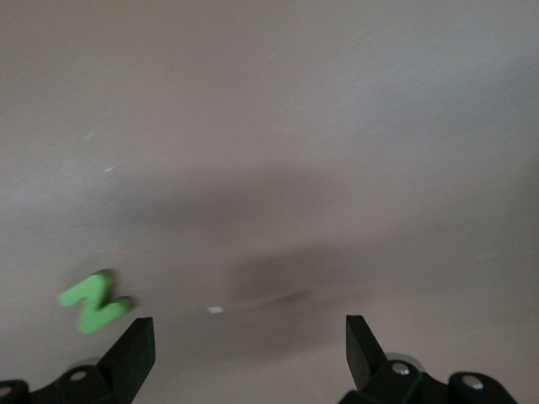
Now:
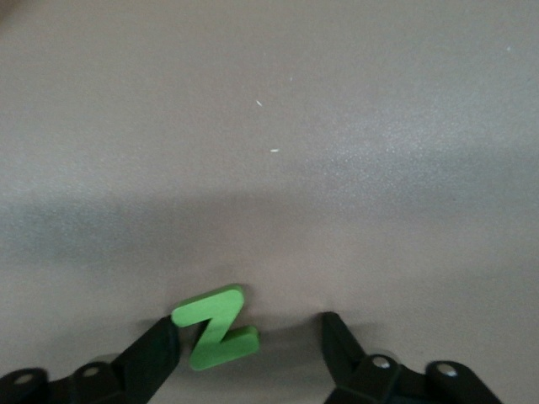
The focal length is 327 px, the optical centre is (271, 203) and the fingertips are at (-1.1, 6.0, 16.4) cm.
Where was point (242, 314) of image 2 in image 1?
[113, 290]
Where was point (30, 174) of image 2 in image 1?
out of view
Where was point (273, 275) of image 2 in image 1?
[127, 260]
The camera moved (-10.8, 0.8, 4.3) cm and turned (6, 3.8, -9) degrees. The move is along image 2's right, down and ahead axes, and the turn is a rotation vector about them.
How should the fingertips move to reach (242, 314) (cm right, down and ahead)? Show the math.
Same point in image 1: (113, 290)
Lens distortion: small
With the camera's turn undone = (113, 290) rotated by (-6, -3.8, 9) degrees = (64, 302)
Parallax in x = 64 - 242 = -178 px
Pixels from centre = 64 - 271 = -207 px
Depth = (focal length * move right - pixels from centre * move ahead) / parallax = (327 * (-10.8) - (-207) * 4.3) / (-178) = (-3531.6 - (-890.1)) / (-178) = -2641.5 / (-178) = 14.8 cm
Right of the camera = (x - centre x) * depth / focal length = (242 - 271) * 14.8 / 327 = -1.3 cm
Down from the camera = (y - centre y) * depth / focal length = (314 - 203) * 14.8 / 327 = 5.0 cm
Offset = (right, down, depth) - fingertips = (-1.3, 5.0, 14.8) - (-1.1, 6.0, 16.4) = (-0.2, -1.0, -1.6) cm
Between the fingers? maybe
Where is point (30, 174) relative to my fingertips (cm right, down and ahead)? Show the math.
Same point in image 1: out of view, so can't triangulate
Depth: about 14.4 cm
Right of the camera = (x - centre x) * depth / focal length = (30 - 271) * 14.4 / 327 = -10.6 cm
Down from the camera = (y - centre y) * depth / focal length = (174 - 203) * 14.4 / 327 = -1.3 cm
Offset = (right, down, depth) - fingertips = (-10.6, -1.3, 14.4) - (-1.1, 6.0, 16.4) = (-9.5, -7.3, -2.0) cm
Between the fingers? no
